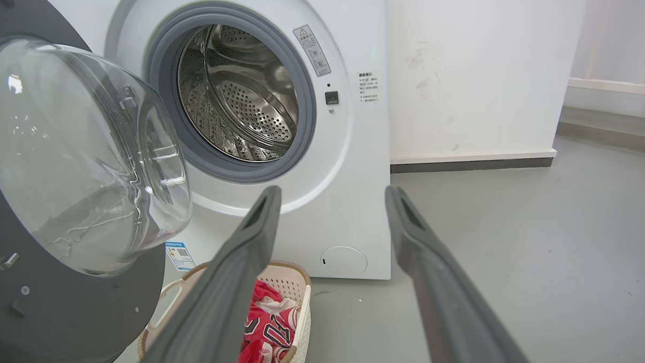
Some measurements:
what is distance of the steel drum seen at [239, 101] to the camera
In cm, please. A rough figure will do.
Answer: 90 cm
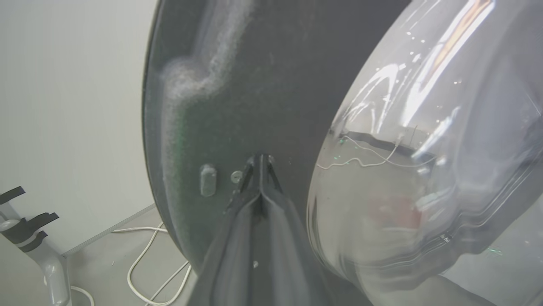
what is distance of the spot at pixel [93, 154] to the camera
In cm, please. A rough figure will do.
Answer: 59 cm
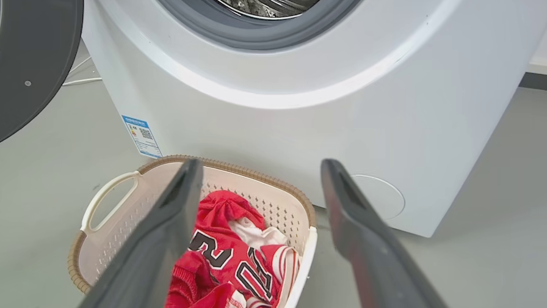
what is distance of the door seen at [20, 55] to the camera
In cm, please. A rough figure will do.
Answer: 37 cm
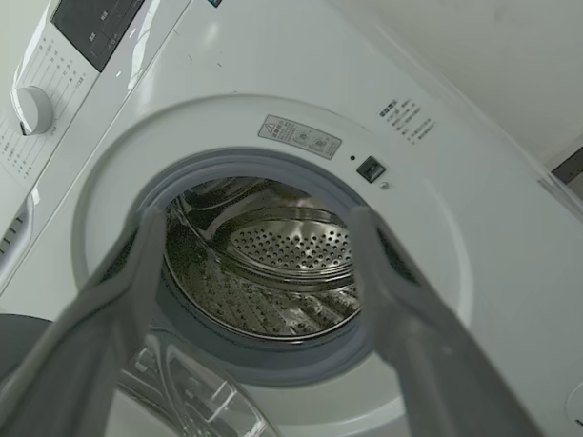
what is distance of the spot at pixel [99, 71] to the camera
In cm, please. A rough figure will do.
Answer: 48 cm
